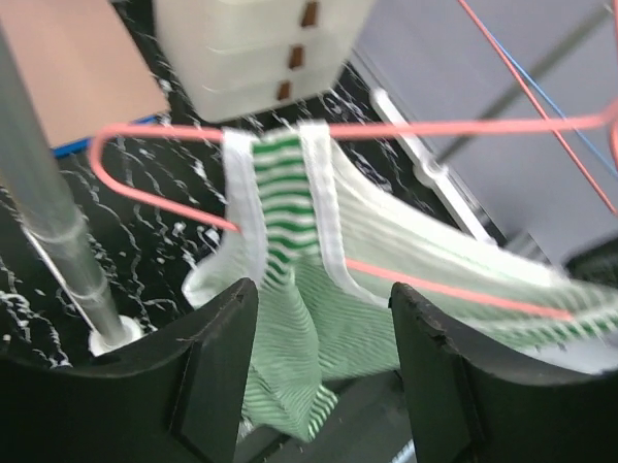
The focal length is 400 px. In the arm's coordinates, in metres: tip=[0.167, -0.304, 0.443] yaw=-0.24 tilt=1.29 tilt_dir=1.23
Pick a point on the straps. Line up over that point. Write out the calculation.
Straps: at (324, 196)
Spot straight below the gripper: (218, 378)
Offset right in the picture ≈ 0.008 m
Offset up in the picture ≈ 0.056 m
Picture right, in the arm's axes = (cos(yaw), sin(yaw)) = (cos(-0.24), sin(-0.24)) = (0.971, -0.238)
Picture up, in the arm's axes = (-sin(yaw), cos(yaw)) = (0.238, 0.971)
Move = offset right × picture right + offset up × picture up = 0.008 × (0.971, -0.238) + 0.056 × (0.238, 0.971) = (0.021, 0.052) m
New position = tip + move = (0.167, -0.304) + (0.021, 0.052) = (0.188, -0.252) m
Distance to move = √(0.021² + 0.052²) = 0.056 m
Already lined up (within 0.02 m)? 0.056 ≥ 0.02, so no
